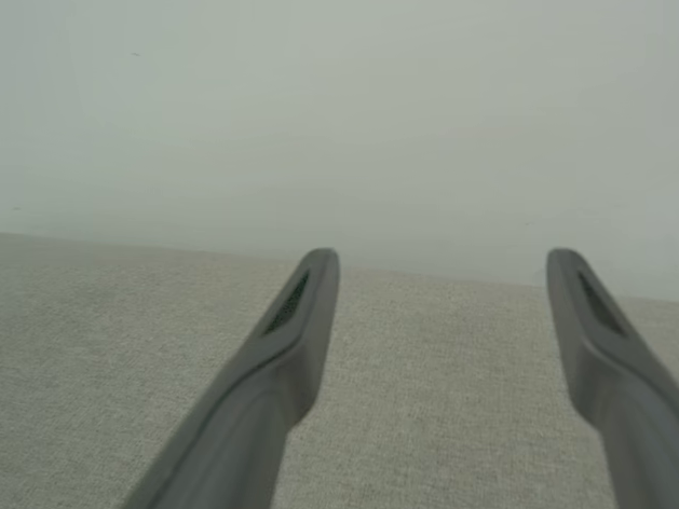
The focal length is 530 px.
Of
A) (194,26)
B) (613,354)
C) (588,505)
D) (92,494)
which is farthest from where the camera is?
(194,26)

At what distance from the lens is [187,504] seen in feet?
0.216

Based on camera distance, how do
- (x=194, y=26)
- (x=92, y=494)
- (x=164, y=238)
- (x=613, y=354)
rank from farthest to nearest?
(x=164, y=238) → (x=194, y=26) → (x=92, y=494) → (x=613, y=354)

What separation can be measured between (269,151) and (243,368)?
62.6 cm

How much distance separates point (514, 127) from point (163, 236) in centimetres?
51.5

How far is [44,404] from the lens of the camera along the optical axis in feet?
1.150

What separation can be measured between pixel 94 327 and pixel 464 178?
1.318 feet

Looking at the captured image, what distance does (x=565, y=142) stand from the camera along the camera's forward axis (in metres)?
0.555

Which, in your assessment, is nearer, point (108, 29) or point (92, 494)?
point (92, 494)

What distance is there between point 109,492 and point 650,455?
28.6 centimetres

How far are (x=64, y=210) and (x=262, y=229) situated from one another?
32.5 cm

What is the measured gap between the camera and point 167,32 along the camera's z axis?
2.176ft

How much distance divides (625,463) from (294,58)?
61.6 centimetres

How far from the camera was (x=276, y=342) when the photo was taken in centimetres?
8.6

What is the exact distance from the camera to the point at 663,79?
19.35 inches

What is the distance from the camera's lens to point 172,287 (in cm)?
47.6

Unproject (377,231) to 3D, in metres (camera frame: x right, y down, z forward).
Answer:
(0.049, -0.030, 0.685)

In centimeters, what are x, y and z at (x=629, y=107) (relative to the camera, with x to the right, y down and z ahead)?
(30.6, -15.7, 51.5)

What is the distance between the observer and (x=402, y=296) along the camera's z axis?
0.444 meters

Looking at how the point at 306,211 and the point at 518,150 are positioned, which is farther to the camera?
the point at 306,211

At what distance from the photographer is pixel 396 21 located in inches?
22.13

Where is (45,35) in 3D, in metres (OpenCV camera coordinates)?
(-0.368, -0.279, 0.725)

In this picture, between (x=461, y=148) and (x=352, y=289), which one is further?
(x=461, y=148)
